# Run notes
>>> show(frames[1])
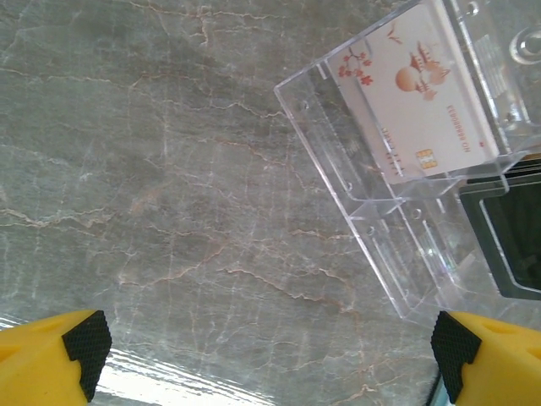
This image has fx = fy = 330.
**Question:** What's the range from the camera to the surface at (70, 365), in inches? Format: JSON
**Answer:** {"estimate_in": 3.1}

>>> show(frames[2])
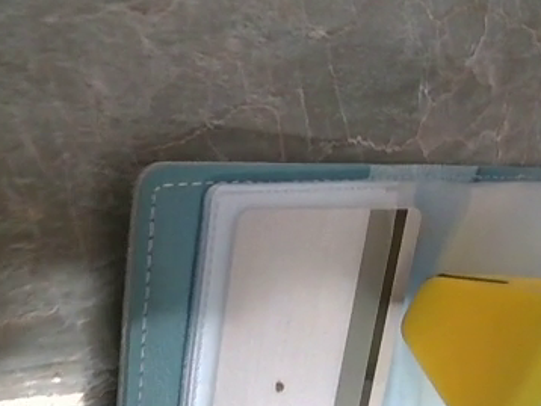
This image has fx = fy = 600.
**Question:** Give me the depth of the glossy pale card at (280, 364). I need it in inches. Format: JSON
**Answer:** {"estimate_in": 5.0}

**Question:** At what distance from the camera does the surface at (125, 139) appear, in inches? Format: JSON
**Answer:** {"estimate_in": 4.2}

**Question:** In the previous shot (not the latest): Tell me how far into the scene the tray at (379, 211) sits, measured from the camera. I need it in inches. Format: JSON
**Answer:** {"estimate_in": 9.4}

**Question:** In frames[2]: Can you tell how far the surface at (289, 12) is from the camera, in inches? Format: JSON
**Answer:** {"estimate_in": 4.8}

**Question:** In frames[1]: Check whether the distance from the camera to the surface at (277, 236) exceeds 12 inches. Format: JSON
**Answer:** {"estimate": false}

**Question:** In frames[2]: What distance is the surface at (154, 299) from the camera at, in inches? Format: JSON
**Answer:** {"estimate_in": 4.2}

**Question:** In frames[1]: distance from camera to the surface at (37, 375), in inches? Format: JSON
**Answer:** {"estimate_in": 2.6}

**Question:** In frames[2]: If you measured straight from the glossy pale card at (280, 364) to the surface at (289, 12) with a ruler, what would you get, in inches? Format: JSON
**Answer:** {"estimate_in": 2.8}

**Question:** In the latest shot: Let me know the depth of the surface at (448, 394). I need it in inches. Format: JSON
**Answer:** {"estimate_in": 4.7}

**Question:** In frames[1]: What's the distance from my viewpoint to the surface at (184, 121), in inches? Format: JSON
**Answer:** {"estimate_in": 7.3}

